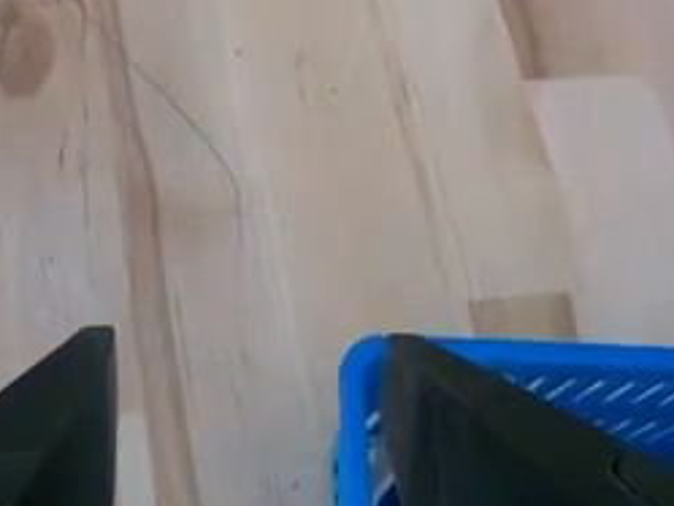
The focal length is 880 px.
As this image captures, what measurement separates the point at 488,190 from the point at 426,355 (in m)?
0.18

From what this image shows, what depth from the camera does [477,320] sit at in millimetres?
257

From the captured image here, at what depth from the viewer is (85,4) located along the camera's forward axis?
25.7 centimetres

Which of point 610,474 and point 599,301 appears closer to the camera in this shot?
point 610,474

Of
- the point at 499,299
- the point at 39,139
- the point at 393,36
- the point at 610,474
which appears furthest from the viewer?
the point at 393,36

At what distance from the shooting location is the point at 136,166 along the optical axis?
24.4cm

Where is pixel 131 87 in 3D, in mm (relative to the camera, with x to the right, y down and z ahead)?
(-61, -49, 252)

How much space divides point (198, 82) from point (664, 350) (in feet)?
0.47

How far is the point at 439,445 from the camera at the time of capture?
9.3 cm

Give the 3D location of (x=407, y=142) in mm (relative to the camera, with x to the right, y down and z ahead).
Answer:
(20, -34, 272)

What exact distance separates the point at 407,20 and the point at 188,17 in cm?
7.1

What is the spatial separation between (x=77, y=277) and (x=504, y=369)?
0.11m

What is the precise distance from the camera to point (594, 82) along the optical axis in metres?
0.30

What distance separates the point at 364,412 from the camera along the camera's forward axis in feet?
0.59

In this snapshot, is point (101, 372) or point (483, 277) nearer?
point (101, 372)

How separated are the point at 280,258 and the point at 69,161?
0.215 ft

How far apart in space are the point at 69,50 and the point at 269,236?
0.08 m

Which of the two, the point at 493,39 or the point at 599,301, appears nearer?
the point at 599,301

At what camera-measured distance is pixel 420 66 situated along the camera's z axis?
28.3cm

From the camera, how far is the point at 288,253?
0.813ft

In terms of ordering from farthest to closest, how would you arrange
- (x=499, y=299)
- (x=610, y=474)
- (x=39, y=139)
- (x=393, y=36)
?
(x=393, y=36) > (x=499, y=299) > (x=39, y=139) > (x=610, y=474)

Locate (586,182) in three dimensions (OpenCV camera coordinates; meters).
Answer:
(0.074, -0.022, 0.284)

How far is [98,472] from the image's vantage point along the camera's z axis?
3.31 inches
